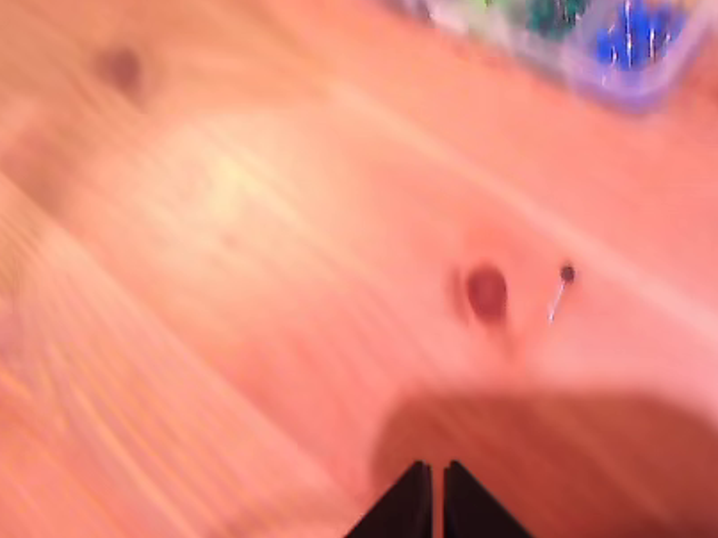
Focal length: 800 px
Of the point at (145, 346) and the dark pin @ (563, 278), nearest the camera position is the dark pin @ (563, 278).
The distance separating the point at (695, 316) and the dark pin @ (563, 278) is roughly 33 mm.
The estimated depth of the point at (553, 9) from the camera is 220 mm.
From the point at (104, 81) to the point at (145, 346) it is 102 mm.
As the crow flies, the point at (98, 380) to the point at (553, 9) is 170 mm.
